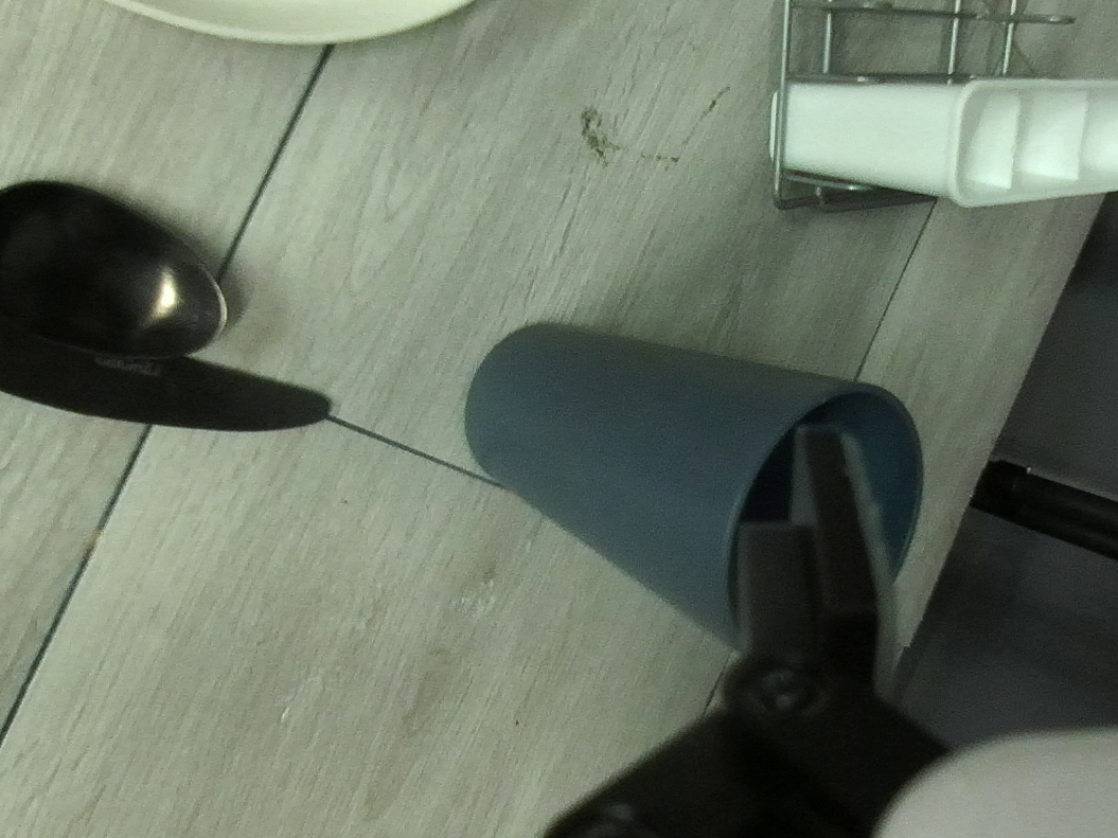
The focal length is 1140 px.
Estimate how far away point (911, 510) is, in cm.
35.7
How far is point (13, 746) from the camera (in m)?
0.334
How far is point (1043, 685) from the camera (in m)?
0.715
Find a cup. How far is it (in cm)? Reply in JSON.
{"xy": [648, 437], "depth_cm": 32.4}
